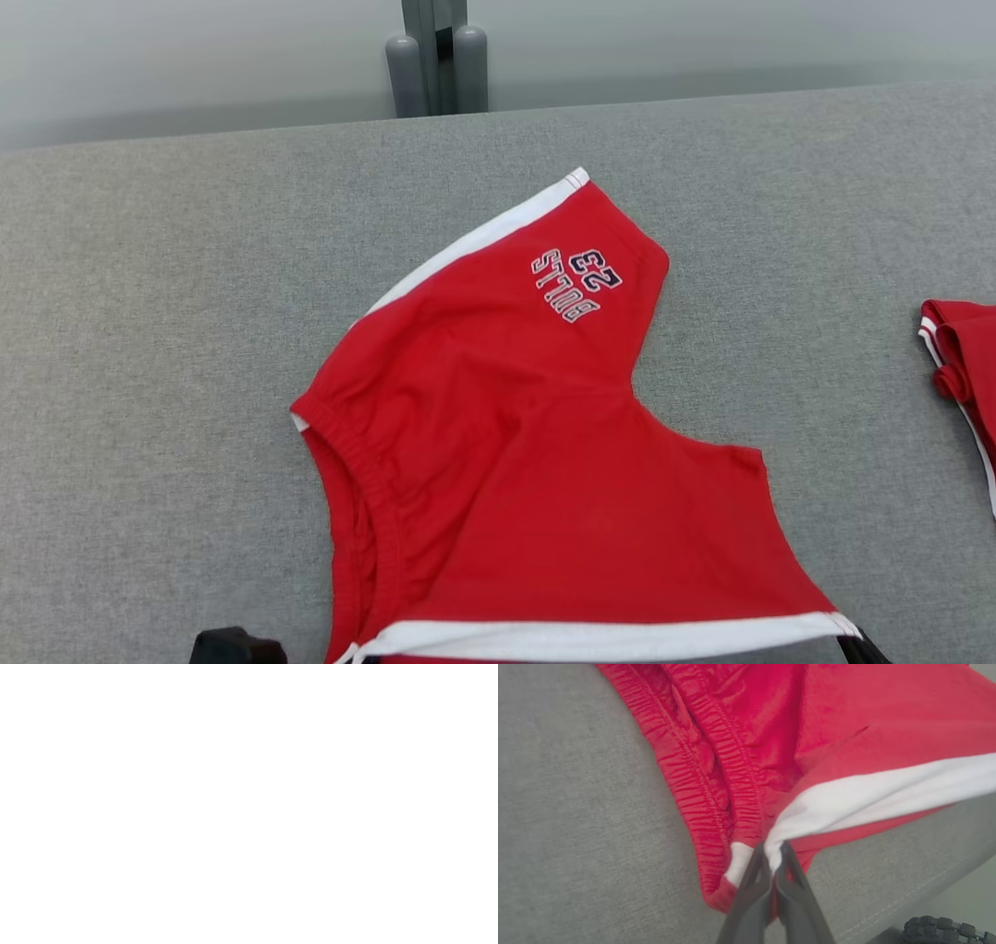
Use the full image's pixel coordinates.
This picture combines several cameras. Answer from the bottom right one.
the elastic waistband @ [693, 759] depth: 14.5 centimeters.
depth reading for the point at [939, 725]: 13.5 centimeters.
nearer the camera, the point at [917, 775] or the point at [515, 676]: The point at [917, 775].
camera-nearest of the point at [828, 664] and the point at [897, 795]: The point at [897, 795].
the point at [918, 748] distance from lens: 13.0 centimeters.
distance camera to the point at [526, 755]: 13.8 centimeters.
